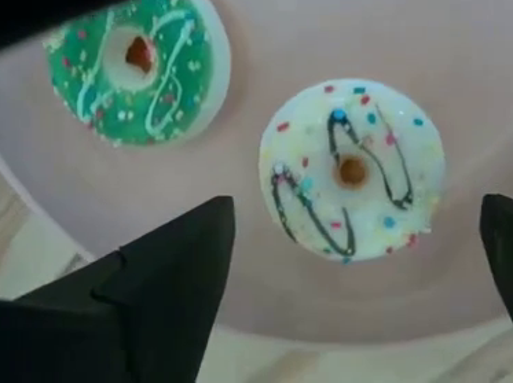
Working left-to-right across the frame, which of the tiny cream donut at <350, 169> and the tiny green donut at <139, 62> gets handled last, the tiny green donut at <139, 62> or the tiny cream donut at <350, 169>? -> the tiny cream donut
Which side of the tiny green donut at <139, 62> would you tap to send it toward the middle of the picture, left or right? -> left
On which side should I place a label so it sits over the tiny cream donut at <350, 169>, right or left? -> right
